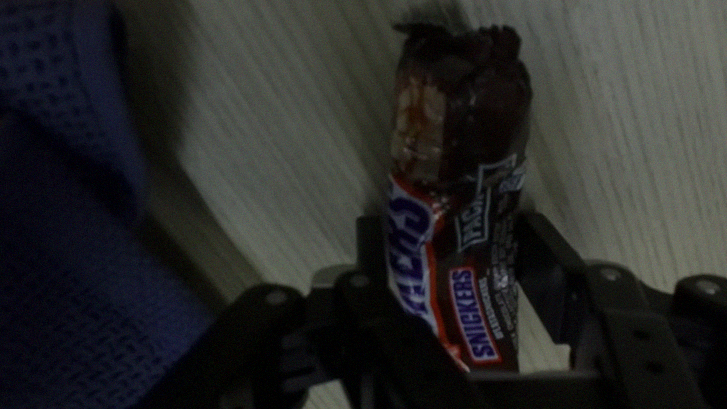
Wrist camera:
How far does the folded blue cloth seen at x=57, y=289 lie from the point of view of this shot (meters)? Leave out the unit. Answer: 0.144
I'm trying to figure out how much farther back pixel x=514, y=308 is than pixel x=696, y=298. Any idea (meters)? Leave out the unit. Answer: 0.046
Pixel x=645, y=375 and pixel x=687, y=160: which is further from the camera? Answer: pixel x=687, y=160
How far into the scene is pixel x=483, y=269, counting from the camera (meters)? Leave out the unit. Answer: 0.154
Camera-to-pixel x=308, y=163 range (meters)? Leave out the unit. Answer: 0.162
